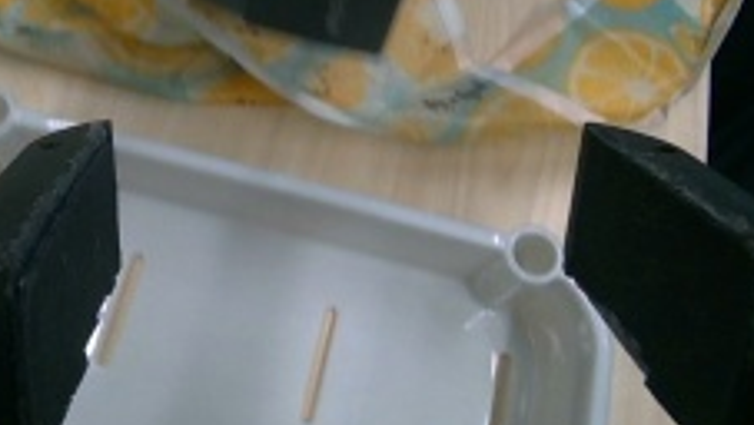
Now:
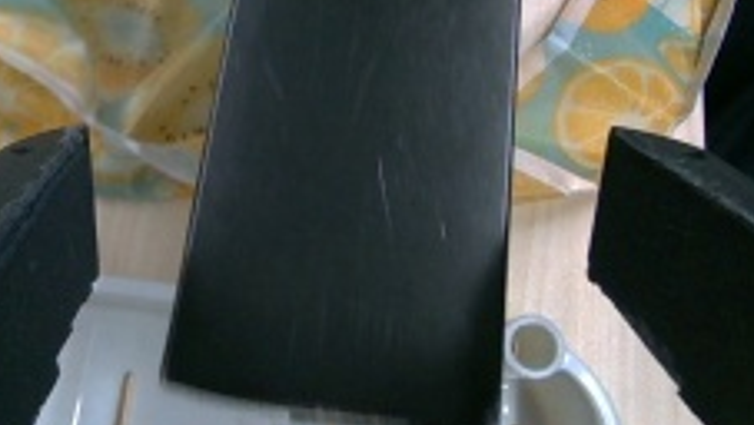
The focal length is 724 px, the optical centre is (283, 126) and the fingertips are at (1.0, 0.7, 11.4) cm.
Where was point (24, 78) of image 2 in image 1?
out of view
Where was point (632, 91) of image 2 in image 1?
[642, 60]
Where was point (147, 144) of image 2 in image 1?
[203, 19]
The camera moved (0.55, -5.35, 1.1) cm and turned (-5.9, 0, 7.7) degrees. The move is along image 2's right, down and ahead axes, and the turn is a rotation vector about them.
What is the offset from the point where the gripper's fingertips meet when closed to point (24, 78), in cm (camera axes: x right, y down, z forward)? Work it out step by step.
Same point in image 1: out of view, so can't triangulate
Depth by eye: about 19.6 cm
Right of the camera = (x - centre x) * depth / focal length = (24 - 283) * 19.6 / 724 = -7.0 cm
Down from the camera = (y - centre y) * depth / focal length = (78 - 126) * 19.6 / 724 = -1.3 cm
Offset = (right, down, depth) - fingertips = (-7.0, -1.3, 19.6) - (1.0, 0.7, 11.4) = (-8.0, -2.0, 8.2) cm
Is that point where the fingertips would close? no
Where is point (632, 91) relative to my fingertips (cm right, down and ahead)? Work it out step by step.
Same point in image 1: (642, 60)
Lens distortion: small
Corrected for the turn = (642, 60) rotated by (5.9, 0, -7.7) degrees = (631, -65)
Parallax in y = -65 - 91 = -156 px
Pixels from centre = -65 - 126 = -191 px
Depth = (focal length * move down - pixels from centre * move ahead) / parallax = (724 * (-5.35) - (-191) * 1.1) / (-156) = (-3873.4 - (-210.1)) / (-156) = -3663.3 / (-156) = 23.5 cm
Right of the camera = (x - centre x) * depth / focal length = (632 - 283) * 23.5 / 724 = 11.3 cm
Down from the camera = (y - centre y) * depth / focal length = (91 - 126) * 23.5 / 724 = -1.1 cm
Offset = (right, down, depth) - fingertips = (11.3, -1.1, 23.5) - (1.0, 0.7, 11.4) = (10.3, -1.8, 12.1) cm
Is that point where the fingertips would close? no
